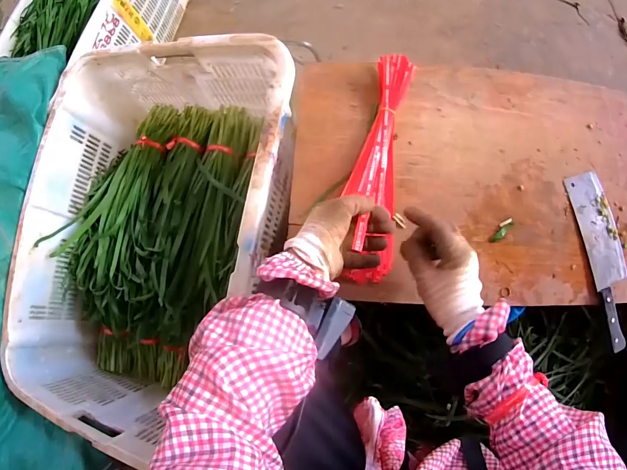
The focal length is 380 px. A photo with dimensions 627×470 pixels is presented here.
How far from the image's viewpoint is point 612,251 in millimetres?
446

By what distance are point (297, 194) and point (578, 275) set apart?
1.422 ft

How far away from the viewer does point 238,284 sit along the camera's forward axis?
45.9cm

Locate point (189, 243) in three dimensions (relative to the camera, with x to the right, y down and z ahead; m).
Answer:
(-0.213, 0.015, 0.636)

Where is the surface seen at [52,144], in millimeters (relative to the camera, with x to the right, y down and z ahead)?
(-474, -162, 562)

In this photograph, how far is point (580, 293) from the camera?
1.485 ft

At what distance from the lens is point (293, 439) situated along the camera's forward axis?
13.55 inches

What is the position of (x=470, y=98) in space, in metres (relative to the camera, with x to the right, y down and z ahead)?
(0.241, -0.205, 0.520)

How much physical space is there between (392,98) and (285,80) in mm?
157

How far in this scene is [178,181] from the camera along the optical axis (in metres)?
0.672

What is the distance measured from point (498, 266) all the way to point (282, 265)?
312 millimetres

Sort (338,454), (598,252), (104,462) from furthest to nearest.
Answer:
1. (104,462)
2. (598,252)
3. (338,454)

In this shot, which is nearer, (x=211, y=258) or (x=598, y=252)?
(x=598, y=252)

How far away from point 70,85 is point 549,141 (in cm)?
82.9

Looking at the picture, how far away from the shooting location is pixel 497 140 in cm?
50.6

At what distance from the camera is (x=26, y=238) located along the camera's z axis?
533 mm

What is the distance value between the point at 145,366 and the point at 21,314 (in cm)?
28.7

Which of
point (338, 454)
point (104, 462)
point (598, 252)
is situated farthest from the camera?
point (104, 462)

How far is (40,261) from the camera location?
57.3 centimetres

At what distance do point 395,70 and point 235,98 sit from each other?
1.051ft

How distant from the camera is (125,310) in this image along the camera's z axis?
2.042 ft

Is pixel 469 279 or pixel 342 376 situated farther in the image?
pixel 342 376

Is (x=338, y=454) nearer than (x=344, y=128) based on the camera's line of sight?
Yes
